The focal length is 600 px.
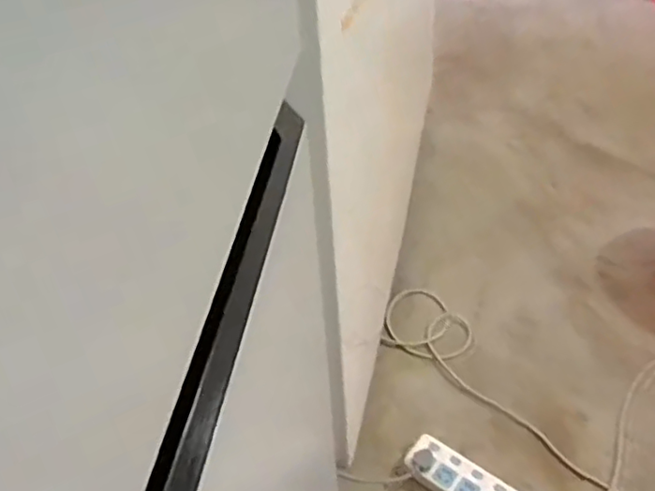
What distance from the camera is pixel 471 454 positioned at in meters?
1.02

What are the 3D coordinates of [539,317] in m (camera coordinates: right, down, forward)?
(0.447, 0.151, 1.249)

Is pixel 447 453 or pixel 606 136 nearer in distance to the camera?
pixel 447 453

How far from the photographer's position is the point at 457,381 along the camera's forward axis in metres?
1.15

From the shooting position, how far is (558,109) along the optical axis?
2048 mm

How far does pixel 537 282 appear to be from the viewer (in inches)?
51.96

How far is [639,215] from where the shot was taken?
145.5 cm

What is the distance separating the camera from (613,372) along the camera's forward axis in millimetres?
1163

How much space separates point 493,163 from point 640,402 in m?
0.80

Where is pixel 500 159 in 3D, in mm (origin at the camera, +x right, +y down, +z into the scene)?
(489, -241, 1677)

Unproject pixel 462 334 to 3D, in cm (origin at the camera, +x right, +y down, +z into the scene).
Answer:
(27.7, 18.3, 122.1)

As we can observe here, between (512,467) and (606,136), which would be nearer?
(512,467)

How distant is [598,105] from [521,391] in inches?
46.97

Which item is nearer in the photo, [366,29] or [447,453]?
[447,453]

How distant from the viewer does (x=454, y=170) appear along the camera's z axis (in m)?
1.68

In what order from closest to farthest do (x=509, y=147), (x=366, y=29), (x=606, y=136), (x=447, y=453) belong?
(x=447, y=453)
(x=366, y=29)
(x=509, y=147)
(x=606, y=136)

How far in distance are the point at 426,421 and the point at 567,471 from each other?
25.1 cm

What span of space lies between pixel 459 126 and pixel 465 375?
2.972 feet

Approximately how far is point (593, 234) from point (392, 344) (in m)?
0.57

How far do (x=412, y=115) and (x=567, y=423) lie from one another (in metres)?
0.78

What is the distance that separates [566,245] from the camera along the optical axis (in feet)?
4.54

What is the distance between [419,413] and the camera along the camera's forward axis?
1.09 metres

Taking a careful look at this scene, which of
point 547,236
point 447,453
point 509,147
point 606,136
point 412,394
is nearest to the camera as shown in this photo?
point 447,453
